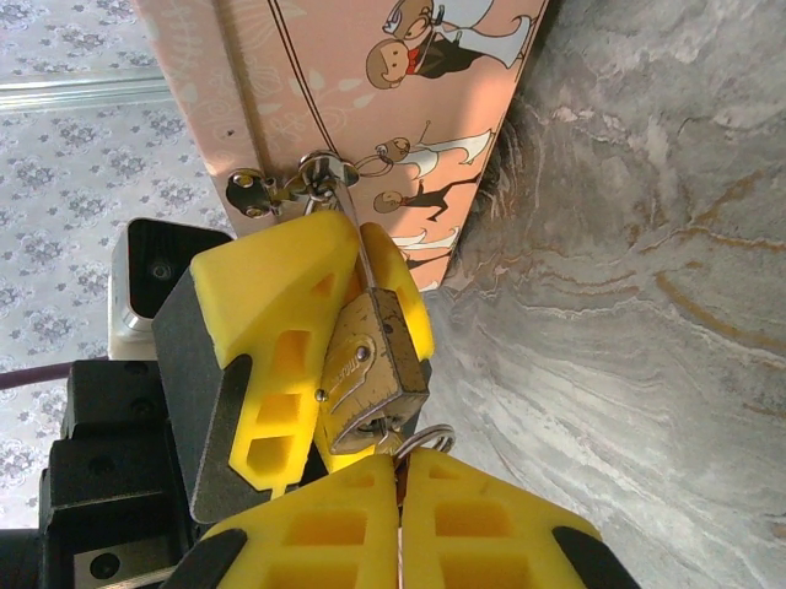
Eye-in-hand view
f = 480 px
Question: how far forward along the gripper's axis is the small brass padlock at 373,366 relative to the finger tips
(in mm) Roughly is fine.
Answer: Roughly 11 mm.

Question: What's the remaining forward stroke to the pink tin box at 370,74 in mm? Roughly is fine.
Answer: Close to 55 mm.

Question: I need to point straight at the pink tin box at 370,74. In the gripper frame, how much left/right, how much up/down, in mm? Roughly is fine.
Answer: It's 7 mm to the left and 71 mm up in the gripper's frame.

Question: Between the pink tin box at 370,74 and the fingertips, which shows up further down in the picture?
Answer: In the picture, the fingertips appear further down.

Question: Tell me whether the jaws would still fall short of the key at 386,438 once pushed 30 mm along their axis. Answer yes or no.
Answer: No

